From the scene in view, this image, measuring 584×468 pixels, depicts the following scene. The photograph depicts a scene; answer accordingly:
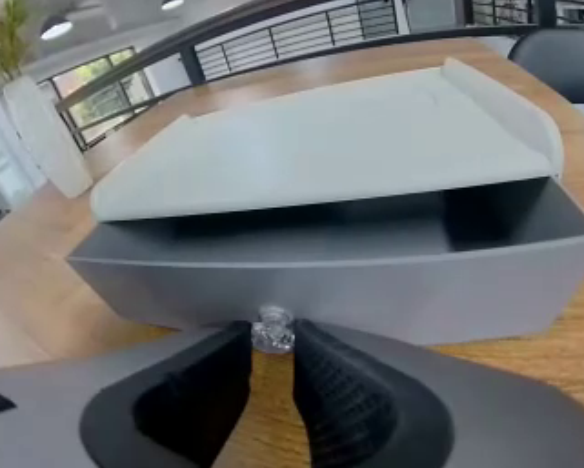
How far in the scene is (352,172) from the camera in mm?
119

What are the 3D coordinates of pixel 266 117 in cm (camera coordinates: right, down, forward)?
(-1.8, -8.5, 18.9)

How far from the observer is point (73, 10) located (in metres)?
3.108

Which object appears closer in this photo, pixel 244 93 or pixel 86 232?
pixel 86 232

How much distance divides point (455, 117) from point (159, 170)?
18.2cm

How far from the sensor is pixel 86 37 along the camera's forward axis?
3796 mm

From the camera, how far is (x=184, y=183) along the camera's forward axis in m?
0.146

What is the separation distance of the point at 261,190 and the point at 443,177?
0.264ft

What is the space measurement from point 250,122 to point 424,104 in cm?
12.1

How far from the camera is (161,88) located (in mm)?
6150

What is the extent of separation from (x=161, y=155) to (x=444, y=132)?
0.185 m

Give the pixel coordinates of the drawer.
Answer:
[339,263]

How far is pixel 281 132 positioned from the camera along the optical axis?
0.545 ft

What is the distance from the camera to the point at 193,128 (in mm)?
215

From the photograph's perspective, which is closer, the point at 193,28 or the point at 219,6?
the point at 193,28

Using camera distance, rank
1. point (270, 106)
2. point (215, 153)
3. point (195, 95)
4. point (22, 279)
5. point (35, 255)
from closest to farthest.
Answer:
point (215, 153) → point (270, 106) → point (22, 279) → point (35, 255) → point (195, 95)

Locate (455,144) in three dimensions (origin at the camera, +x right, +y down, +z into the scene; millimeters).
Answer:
(76, -38, 113)

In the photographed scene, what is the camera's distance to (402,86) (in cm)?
17.3
